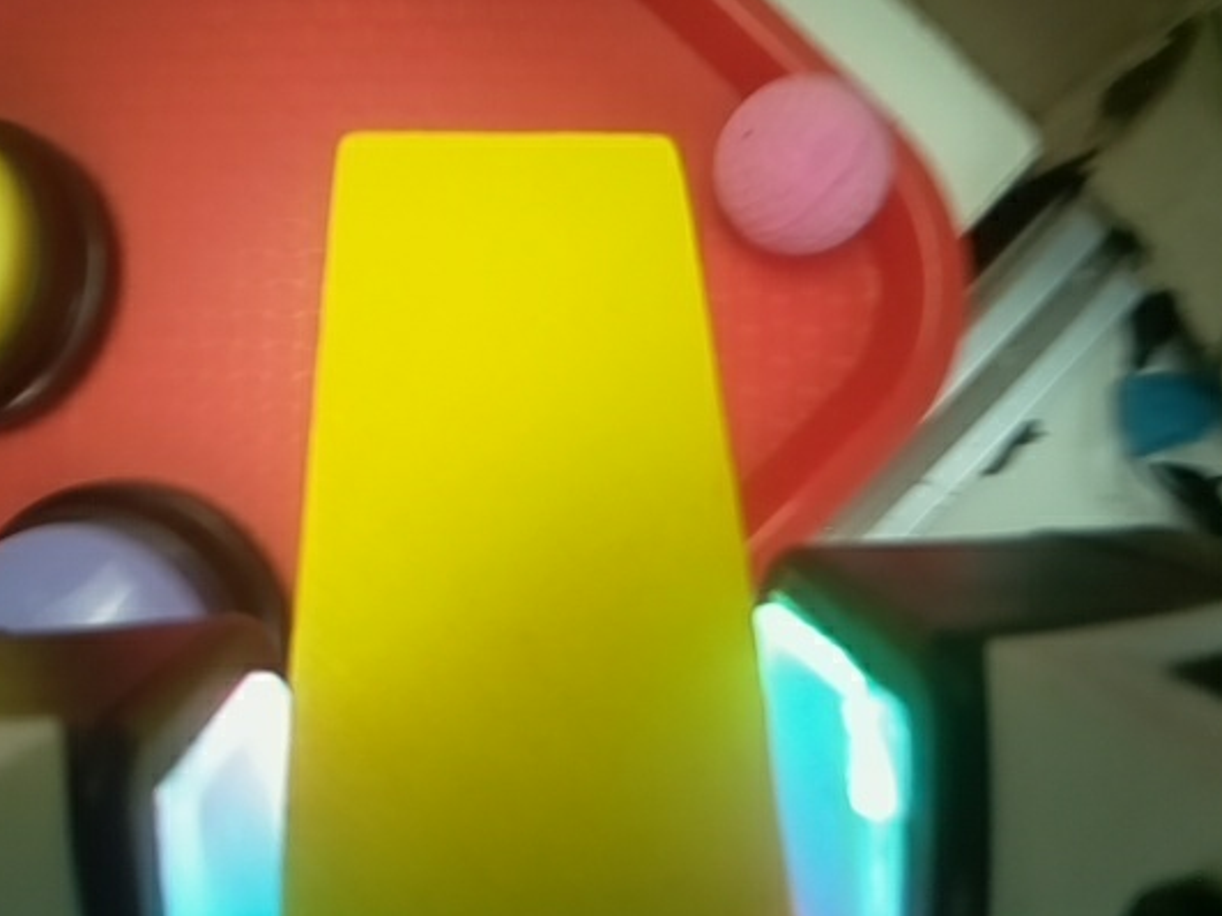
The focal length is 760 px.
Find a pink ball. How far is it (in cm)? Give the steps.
Position in the image: (804, 150)
Endpoints: (739, 229), (865, 103)
Size in pixels = sqrt((865 - 739)^2 + (229 - 103)^2) = 178 px
Real size: about 3.9 cm
Distance = focal length * real size / size in pixels = 760 * 3.9 / 178 = 16.7 cm
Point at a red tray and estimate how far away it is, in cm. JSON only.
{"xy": [192, 8], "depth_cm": 20.3}
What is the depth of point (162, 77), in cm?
20.2
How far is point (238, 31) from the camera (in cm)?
20.3
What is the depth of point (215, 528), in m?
0.184
